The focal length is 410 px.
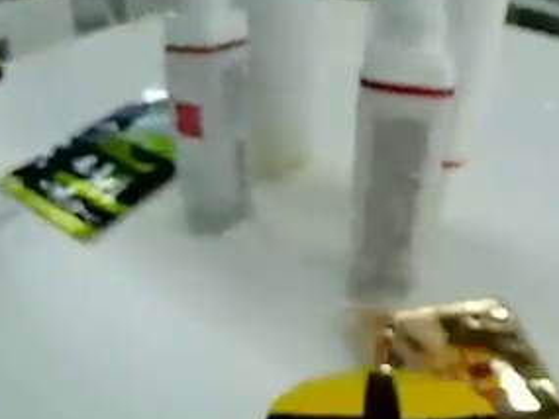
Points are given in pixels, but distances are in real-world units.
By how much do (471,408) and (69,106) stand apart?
1.176 ft

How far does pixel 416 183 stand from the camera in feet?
0.37

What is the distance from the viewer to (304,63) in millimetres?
199

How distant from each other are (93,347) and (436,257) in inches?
5.41

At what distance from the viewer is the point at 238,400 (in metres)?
0.12

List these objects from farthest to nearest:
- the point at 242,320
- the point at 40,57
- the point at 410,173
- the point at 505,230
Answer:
the point at 40,57
the point at 505,230
the point at 242,320
the point at 410,173

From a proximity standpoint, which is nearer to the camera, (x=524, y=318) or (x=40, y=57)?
(x=524, y=318)

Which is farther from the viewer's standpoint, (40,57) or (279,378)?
(40,57)

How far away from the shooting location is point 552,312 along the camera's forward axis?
129 millimetres

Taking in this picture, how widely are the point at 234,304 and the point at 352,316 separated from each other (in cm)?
4.2

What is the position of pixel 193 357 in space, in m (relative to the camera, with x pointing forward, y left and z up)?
(0.129, 0.030, -0.048)

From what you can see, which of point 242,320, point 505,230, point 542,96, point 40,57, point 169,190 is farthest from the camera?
point 40,57

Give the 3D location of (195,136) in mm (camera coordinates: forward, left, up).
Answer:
(157, 33, 28)

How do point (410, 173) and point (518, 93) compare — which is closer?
point (410, 173)

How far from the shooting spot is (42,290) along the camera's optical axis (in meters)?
0.15

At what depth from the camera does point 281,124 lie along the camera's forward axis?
0.679ft

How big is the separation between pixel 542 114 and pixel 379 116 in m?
0.27

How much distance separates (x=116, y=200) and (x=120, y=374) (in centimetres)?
10.1

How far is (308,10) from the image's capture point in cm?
18.6

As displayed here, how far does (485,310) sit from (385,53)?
96mm

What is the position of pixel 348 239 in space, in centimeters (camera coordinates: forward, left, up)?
(17.3, -2.9, -1.3)

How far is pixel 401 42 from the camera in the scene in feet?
0.31

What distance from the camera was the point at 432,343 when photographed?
0.12m
